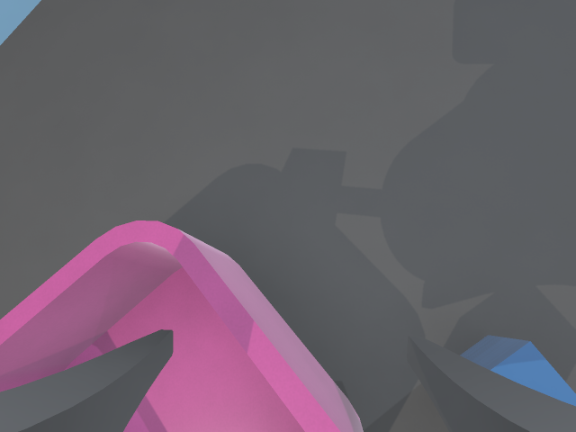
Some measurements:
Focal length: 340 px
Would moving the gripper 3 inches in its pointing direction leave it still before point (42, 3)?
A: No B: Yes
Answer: B
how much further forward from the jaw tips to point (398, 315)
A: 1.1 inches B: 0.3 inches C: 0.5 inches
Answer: A
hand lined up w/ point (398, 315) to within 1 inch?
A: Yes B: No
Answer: B
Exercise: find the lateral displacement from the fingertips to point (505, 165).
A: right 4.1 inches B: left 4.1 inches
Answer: A
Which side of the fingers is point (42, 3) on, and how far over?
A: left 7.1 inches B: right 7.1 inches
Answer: A
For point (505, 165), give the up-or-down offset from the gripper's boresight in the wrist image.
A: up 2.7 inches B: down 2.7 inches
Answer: A
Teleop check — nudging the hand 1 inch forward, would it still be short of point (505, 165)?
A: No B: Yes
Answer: B
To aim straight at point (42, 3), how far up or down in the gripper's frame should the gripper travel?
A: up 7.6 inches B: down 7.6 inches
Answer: A
